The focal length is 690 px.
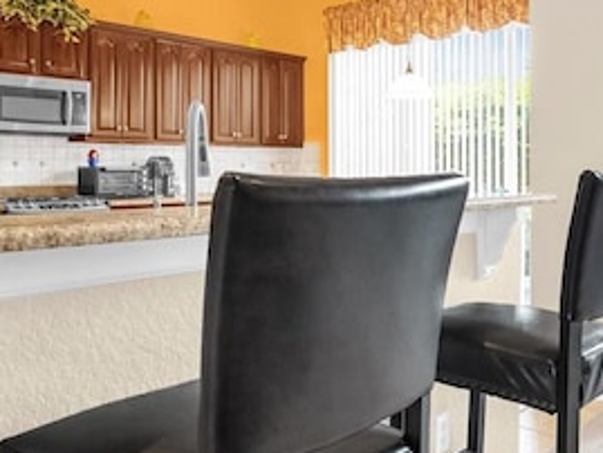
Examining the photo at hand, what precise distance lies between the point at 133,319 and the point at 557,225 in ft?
8.01

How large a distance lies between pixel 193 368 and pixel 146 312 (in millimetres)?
176

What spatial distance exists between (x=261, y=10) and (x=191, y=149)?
17.3ft

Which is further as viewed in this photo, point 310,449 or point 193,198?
point 193,198

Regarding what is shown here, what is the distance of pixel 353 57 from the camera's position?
609cm

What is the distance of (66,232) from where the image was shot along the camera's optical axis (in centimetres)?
94

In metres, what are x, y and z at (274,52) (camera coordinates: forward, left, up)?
(6.12, 0.23, 1.56)

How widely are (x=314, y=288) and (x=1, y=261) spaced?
1.94 ft

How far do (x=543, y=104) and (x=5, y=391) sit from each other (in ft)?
9.24

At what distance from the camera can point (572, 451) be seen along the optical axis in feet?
4.78

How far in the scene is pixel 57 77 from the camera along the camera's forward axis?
4.77 meters

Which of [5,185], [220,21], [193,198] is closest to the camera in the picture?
[193,198]

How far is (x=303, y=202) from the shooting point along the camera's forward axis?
72cm

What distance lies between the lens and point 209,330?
73cm

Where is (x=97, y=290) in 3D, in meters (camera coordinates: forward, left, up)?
(1.28, 0.36, -0.11)

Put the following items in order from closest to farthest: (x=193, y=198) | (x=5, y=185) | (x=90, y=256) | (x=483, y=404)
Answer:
(x=90, y=256)
(x=193, y=198)
(x=483, y=404)
(x=5, y=185)

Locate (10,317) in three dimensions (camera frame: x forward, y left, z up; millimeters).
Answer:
(1162, 467, -142)

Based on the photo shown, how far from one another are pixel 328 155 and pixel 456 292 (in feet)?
14.4

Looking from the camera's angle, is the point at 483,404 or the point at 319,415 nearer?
the point at 319,415

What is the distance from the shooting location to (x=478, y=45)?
5240 mm

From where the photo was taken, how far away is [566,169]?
10.6 feet

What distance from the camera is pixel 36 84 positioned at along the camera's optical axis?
4648 millimetres
